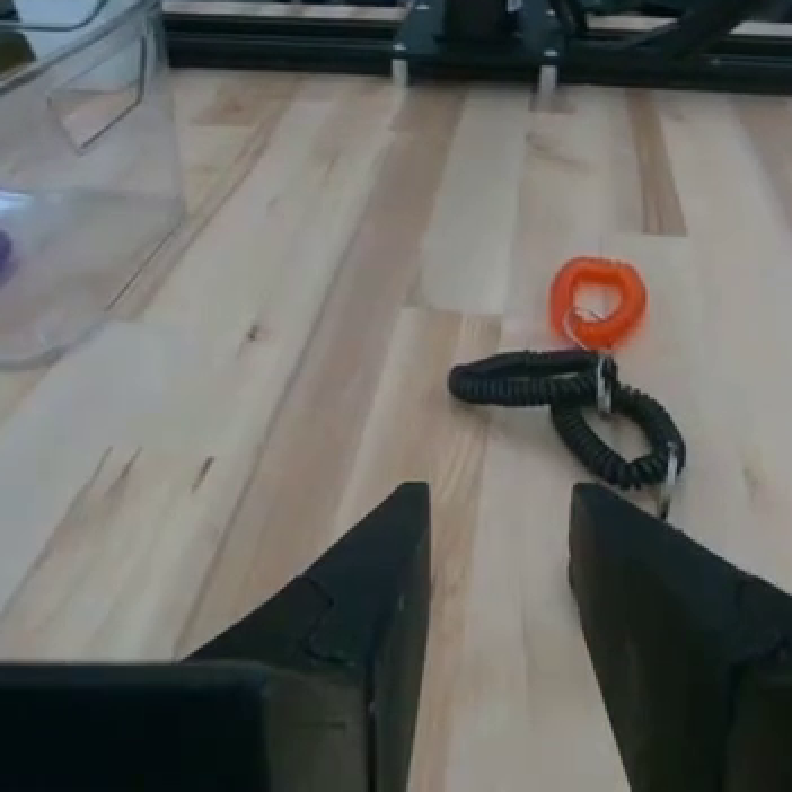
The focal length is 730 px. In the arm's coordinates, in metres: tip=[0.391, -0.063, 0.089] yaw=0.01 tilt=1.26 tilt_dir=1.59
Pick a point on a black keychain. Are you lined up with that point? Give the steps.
Black keychain: pixel (565, 382)
Spot straight below the gripper: below the image
Gap right in the image ≈ 0.034 m
Gap up in the image ≈ 0.139 m
Image right, in the arm's axes = (cos(yaw), sin(yaw)) = (cos(0.01), sin(0.01)) = (1.000, 0.010)
Image up, in the arm's axes = (-sin(yaw), cos(yaw)) = (-0.010, 1.000)
Move = gap right × image right + gap up × image up = 0.034 × (1.000, 0.010) + 0.139 × (-0.010, 1.000) = (0.033, 0.139) m
Target = tip + move = (0.391, -0.063) + (0.033, 0.139) = (0.424, 0.076) m
Length of the move = √(0.033² + 0.139²) = 0.143 m
Lined up (within 0.02 m)? 0.143 ≥ 0.02, so no
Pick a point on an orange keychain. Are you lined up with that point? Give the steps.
Orange keychain: pixel (601, 332)
Spot straight below the gripper: below the image
Gap right in the image ≈ 0.056 m
Gap up in the image ≈ 0.183 m
Image right, in the arm's axes = (cos(yaw), sin(yaw)) = (cos(0.01), sin(0.01)) = (1.000, 0.010)
Image up, in the arm's axes = (-sin(yaw), cos(yaw)) = (-0.010, 1.000)
Move = gap right × image right + gap up × image up = 0.056 × (1.000, 0.010) + 0.183 × (-0.010, 1.000) = (0.054, 0.184) m
Target = tip + move = (0.391, -0.063) + (0.054, 0.184) = (0.445, 0.121) m
Length of the move = √(0.054² + 0.184²) = 0.192 m
Lined up (within 0.02 m)? 0.192 ≥ 0.02, so no
